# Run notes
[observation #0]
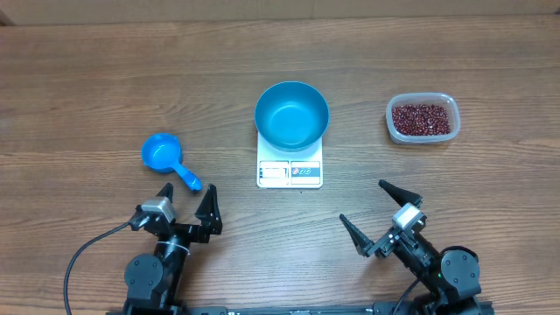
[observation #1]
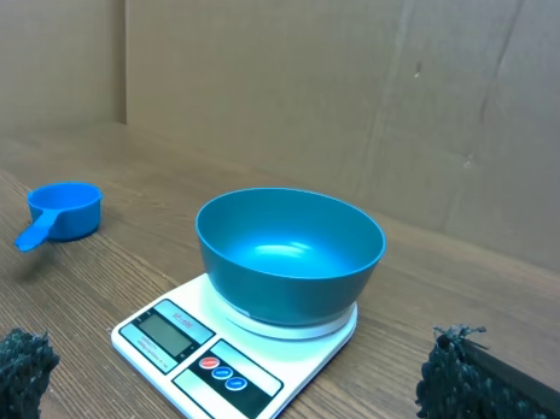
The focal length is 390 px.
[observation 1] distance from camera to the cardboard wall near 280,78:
0.72 m
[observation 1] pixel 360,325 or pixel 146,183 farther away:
Pixel 146,183
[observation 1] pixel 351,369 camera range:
0.34 m
